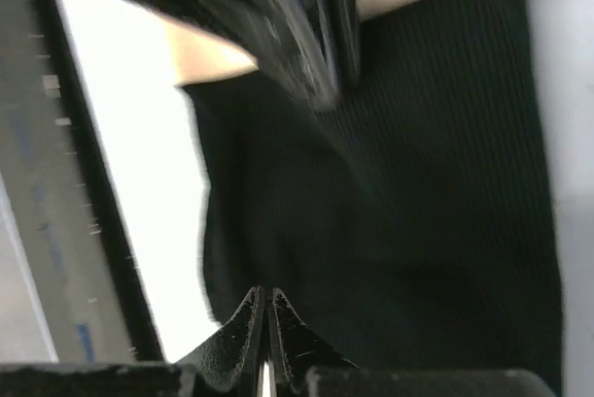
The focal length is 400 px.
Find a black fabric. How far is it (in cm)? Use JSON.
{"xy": [395, 210], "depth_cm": 14.9}
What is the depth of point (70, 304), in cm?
32.2
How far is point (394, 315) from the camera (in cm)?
16.3
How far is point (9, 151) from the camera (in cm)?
32.1
